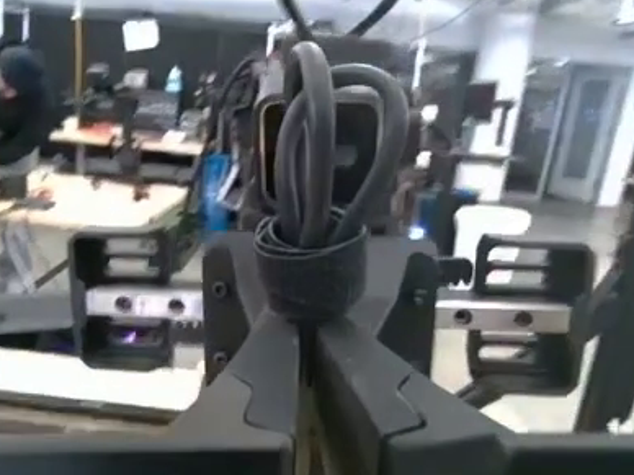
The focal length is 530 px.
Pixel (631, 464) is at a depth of 0.04 m.
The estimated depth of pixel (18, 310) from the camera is 1.19 m.
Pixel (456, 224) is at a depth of 3.82 m.
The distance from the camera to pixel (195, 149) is 4.27 m.
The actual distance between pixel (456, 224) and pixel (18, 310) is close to 3.13 m.
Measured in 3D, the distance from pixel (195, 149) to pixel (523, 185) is 2.88 m.
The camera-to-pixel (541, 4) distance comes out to 4.77 m.
